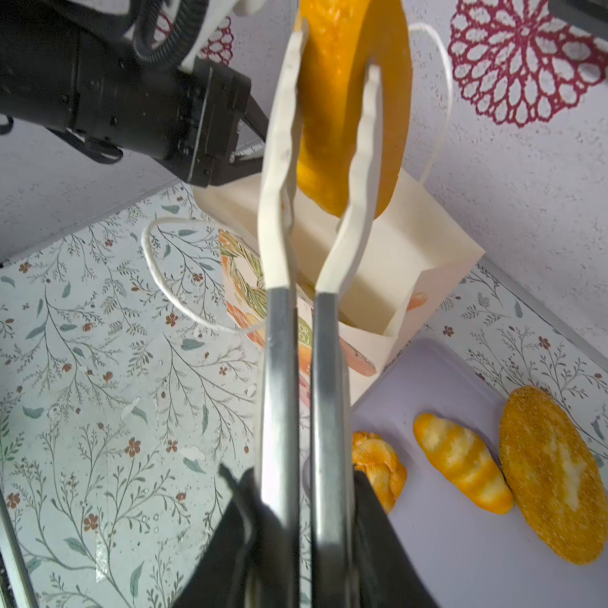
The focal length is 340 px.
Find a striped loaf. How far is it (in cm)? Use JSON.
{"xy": [463, 462], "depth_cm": 39.3}
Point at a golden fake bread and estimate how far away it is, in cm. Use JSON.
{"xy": [344, 105], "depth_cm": 11.2}
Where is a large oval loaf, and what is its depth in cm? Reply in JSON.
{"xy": [554, 474], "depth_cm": 36.6}
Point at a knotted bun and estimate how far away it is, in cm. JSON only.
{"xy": [381, 462], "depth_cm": 37.8}
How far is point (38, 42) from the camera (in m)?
0.15
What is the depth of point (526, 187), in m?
0.51
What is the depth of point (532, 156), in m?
0.48
